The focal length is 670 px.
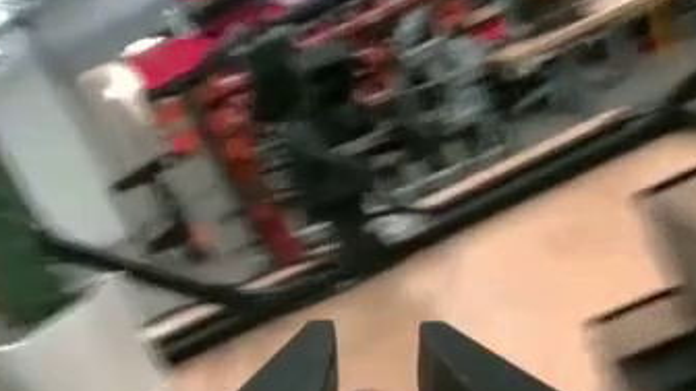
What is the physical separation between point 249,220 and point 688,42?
3.006 meters

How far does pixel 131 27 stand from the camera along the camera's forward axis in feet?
15.598

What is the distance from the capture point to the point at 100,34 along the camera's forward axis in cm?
474.4

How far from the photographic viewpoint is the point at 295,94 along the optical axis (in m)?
0.604

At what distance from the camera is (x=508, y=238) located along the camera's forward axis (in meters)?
0.671

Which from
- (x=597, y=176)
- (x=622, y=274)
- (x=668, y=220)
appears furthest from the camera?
(x=597, y=176)

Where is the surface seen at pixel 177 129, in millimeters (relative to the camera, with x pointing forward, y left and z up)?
(2697, 696, 266)

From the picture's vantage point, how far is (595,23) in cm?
226.5

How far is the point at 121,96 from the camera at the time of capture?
4.803 metres

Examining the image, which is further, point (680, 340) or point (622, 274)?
point (622, 274)

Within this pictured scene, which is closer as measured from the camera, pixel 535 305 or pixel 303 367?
pixel 303 367

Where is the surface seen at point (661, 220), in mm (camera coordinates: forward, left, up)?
(382, -174, -14)

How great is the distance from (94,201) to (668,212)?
493.3cm

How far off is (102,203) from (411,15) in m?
3.428

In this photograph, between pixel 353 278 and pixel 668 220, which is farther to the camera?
pixel 353 278

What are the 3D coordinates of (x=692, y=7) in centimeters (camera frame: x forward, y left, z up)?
(417.7, -205.5, 112.2)

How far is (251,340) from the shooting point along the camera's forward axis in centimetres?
72.0

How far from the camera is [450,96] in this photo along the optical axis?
228.7 centimetres

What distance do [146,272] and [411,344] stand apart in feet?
1.054

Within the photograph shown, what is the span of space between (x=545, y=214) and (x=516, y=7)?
2152mm

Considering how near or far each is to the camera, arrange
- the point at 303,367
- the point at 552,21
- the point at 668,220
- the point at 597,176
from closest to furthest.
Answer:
the point at 303,367
the point at 668,220
the point at 597,176
the point at 552,21

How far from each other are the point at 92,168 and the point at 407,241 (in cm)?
454.0

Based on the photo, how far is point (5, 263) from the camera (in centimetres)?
58.1
